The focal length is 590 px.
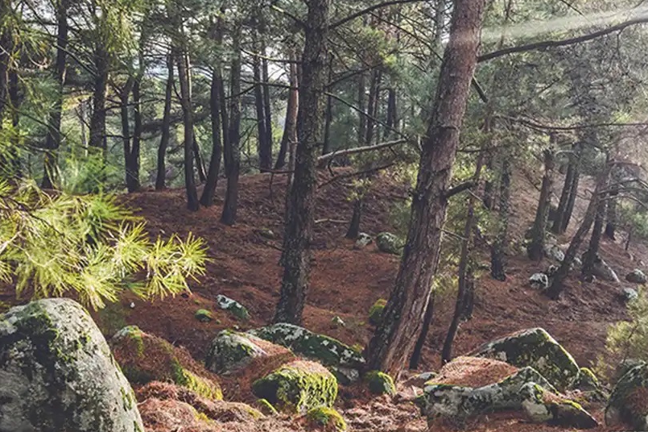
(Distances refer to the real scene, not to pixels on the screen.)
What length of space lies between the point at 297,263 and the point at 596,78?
10.7m

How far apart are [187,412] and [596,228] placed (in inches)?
750

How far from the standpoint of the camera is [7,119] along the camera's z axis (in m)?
3.48

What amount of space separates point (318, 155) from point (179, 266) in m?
5.83

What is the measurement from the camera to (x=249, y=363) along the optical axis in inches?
328

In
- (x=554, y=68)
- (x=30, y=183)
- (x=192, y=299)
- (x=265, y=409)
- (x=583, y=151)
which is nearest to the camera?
(x=30, y=183)

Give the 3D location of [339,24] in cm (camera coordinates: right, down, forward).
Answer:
(24, -269, 842)

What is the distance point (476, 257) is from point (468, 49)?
9006 mm

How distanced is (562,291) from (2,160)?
20077mm

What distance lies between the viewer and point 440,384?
7.90 m

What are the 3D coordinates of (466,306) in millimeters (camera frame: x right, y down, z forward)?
(4245, 2693, 17144)

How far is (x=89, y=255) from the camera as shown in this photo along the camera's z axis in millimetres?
3370

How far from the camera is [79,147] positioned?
3439 mm

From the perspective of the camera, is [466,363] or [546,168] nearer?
[466,363]

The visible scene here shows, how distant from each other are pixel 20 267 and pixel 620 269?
2617 cm

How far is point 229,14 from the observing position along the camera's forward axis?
12.7 metres

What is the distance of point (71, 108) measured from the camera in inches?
893

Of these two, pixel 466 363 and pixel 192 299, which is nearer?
pixel 466 363

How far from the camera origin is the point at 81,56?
20.0 feet

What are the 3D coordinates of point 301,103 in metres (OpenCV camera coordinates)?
(-0.32, -1.75, 9.41)

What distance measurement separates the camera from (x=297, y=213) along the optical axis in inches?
369

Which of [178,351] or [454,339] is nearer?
[178,351]

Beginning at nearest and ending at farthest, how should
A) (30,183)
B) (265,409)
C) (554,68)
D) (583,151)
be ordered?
1. (30,183)
2. (265,409)
3. (554,68)
4. (583,151)
